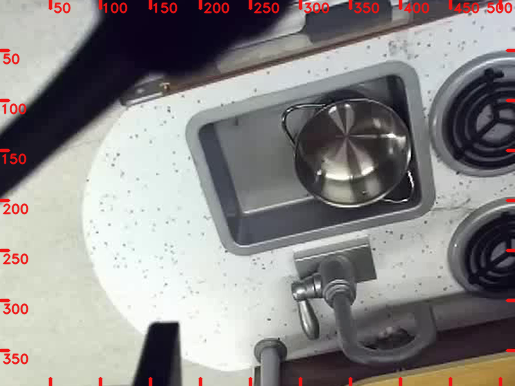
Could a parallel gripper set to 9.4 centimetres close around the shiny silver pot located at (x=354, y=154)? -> no
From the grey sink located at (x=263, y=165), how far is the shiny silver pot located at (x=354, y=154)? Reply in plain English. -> Just about 11.1 centimetres.
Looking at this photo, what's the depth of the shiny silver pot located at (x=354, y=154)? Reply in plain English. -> Looks like 74.3 centimetres.
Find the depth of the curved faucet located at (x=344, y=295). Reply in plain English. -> Looks like 73.6 centimetres.
